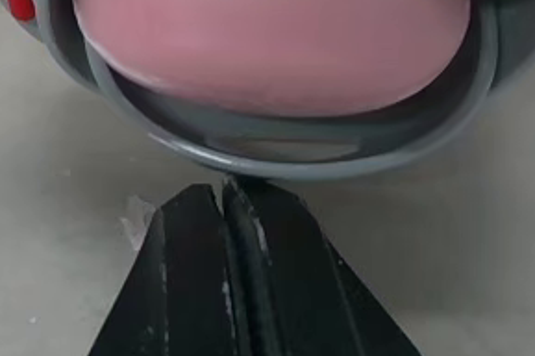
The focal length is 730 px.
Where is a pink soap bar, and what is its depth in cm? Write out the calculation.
Location: (267, 30)
Edge pixels: (81, 26), (464, 36)
Span in pixels = sqrt((464 - 81)^2 + (36 - 26)^2) = 383 px
Real span ≈ 4.2 cm
Distance from the camera = focal length * real span / span in pixels = 730 * 4.2 / 383 = 8.0 cm
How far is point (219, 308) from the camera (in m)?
0.070
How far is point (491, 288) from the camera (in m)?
0.101
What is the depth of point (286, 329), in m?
0.065
